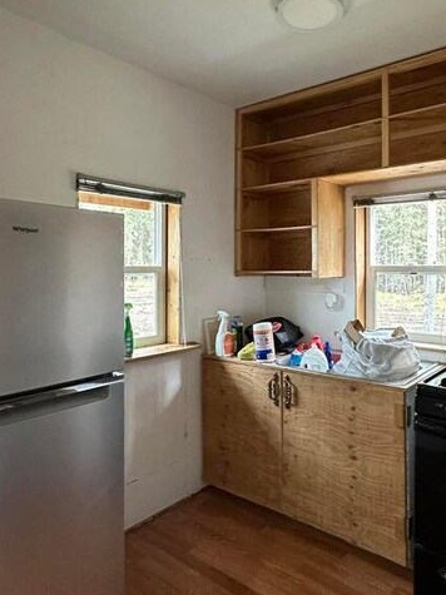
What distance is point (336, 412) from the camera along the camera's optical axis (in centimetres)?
226

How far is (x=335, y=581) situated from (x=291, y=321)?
1538mm

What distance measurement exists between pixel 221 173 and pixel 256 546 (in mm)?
2184

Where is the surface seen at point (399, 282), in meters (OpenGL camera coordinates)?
(1.09, 0.09, -2.59)

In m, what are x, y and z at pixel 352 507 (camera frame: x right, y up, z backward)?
(0.67, -1.05, -2.23)

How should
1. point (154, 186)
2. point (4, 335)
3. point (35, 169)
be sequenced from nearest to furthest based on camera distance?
point (4, 335) → point (35, 169) → point (154, 186)

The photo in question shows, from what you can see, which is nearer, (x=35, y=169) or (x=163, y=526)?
(x=35, y=169)

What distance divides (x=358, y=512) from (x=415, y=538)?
1.21ft

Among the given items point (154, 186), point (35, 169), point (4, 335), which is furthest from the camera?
point (154, 186)

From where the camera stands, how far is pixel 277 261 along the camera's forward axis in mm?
3189

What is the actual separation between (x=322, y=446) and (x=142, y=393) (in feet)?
3.37

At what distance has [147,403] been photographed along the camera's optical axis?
8.64 feet

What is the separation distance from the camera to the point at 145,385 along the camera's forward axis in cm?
262

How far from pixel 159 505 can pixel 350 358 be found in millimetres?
1405

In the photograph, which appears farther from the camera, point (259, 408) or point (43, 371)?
point (259, 408)

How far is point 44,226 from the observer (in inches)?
56.6

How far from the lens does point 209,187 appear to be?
287 cm

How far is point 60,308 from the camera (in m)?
1.49

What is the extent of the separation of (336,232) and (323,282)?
1.23 feet

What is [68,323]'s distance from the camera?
1.51 meters

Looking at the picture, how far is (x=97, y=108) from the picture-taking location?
2294 mm

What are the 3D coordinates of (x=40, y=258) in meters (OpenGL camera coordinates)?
(-0.53, 0.12, -1.43)

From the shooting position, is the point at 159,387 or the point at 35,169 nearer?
the point at 35,169
